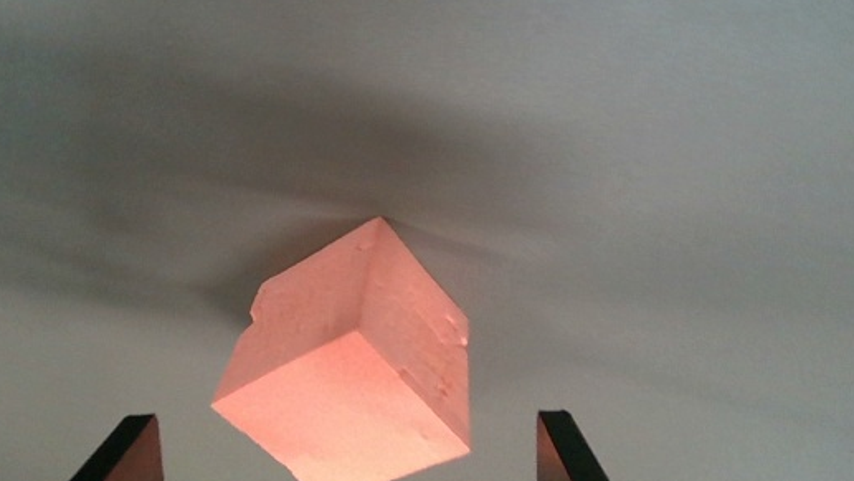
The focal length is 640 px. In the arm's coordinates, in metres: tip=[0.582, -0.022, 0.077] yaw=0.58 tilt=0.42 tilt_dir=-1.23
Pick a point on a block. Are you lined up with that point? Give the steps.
Block: pixel (346, 379)
Going straight down, the gripper lands at: (362, 355)
Error right in the image ≈ -0.006 m
Error up in the image ≈ -0.011 m
Image right, in the arm's axes = (cos(yaw), sin(yaw)) = (cos(0.58), sin(0.58)) = (0.836, 0.548)
Image up, in the arm's axes = (-sin(yaw), cos(yaw)) = (-0.548, 0.836)
Move = error right × image right + error up × image up = -0.006 × (0.836, 0.548) + (-0.011) × (-0.548, 0.836) = (0.001, -0.012) m
New position = tip + move = (0.582, -0.022) + (0.001, -0.012) = (0.583, -0.034) m
Distance to move = √(0.001² + (-0.012)²) = 0.012 m
Lined up (within 0.02 m)? 0.012 < 0.02, so yes
